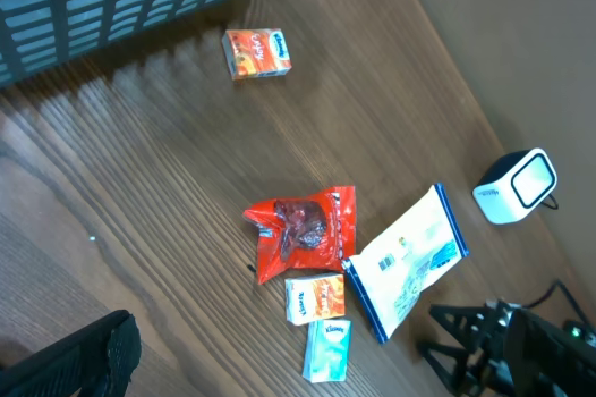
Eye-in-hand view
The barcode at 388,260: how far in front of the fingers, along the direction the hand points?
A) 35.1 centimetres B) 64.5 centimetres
A
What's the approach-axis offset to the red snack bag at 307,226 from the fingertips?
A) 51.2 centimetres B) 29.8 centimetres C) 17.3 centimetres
B
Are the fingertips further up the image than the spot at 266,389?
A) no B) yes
B
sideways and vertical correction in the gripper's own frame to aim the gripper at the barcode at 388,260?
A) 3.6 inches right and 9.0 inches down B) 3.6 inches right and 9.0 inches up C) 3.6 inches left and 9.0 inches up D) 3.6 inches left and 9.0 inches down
A
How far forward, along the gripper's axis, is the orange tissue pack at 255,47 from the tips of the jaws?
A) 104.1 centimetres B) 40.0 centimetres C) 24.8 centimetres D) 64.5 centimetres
B
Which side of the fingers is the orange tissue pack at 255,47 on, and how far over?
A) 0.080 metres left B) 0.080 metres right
A
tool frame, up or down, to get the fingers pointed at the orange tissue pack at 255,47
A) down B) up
B
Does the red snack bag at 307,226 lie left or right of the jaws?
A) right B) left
B
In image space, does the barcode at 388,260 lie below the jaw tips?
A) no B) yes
A
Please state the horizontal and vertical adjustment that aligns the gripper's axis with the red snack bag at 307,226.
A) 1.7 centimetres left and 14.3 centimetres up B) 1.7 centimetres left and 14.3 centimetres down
B
